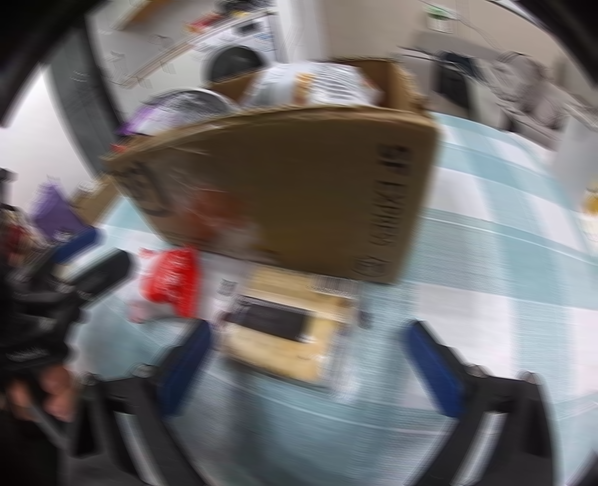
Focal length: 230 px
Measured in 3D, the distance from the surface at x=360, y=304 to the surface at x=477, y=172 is 7.8 inches.
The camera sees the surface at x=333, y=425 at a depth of 3.4 inches.
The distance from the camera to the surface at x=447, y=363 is 2.7 inches.
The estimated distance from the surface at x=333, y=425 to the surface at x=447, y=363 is 2.3 inches.
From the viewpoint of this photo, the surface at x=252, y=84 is 6.8 inches away.
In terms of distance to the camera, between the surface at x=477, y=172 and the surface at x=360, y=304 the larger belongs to the surface at x=477, y=172.
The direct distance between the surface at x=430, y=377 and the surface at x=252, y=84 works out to 10.3 inches.
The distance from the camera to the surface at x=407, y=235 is 3.6 inches.
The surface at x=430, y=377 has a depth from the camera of 3.0 inches.
